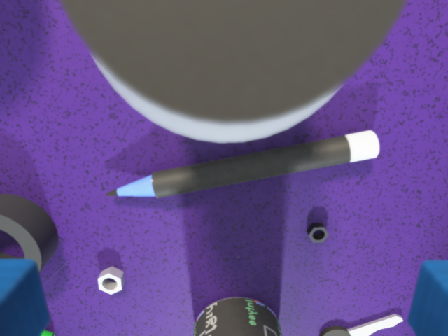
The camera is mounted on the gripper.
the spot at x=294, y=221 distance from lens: 18 centimetres
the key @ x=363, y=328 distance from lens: 21 centimetres
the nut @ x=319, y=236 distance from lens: 19 centimetres
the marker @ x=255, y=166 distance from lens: 16 centimetres
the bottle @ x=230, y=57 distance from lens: 3 centimetres
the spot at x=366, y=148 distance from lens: 16 centimetres
